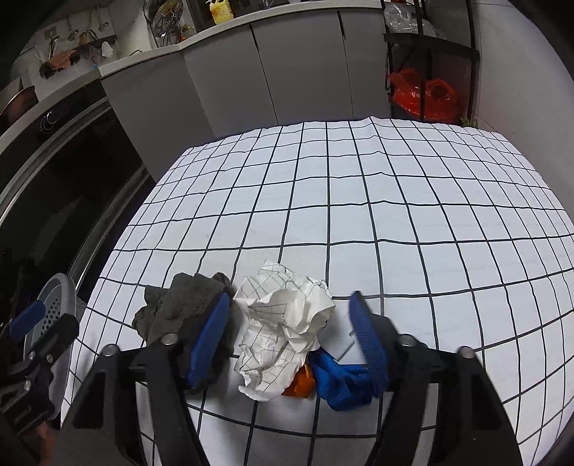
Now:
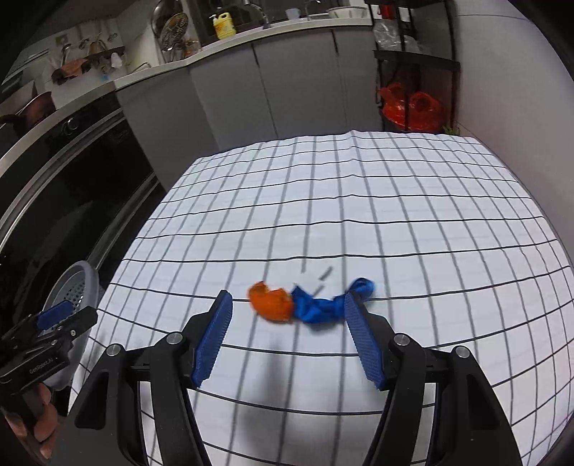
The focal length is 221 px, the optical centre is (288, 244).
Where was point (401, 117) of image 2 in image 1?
[415, 104]
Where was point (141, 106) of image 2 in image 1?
[129, 93]
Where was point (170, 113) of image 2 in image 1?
[161, 100]
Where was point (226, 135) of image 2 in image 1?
[223, 122]
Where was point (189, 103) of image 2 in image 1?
[182, 89]
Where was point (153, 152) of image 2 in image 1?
[143, 143]
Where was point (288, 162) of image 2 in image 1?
[296, 153]
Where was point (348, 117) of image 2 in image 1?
[354, 103]
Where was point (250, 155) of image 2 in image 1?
[248, 144]
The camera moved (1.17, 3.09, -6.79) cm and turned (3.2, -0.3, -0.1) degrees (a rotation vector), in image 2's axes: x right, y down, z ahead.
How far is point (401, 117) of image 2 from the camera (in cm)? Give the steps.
Same point in image 1: (415, 104)
Lens distortion: too large to triangulate
Depth ~ 57.3 cm
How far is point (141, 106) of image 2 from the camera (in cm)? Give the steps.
Same point in image 1: (129, 93)
Lens distortion: too large to triangulate
Depth ~ 55.8 cm
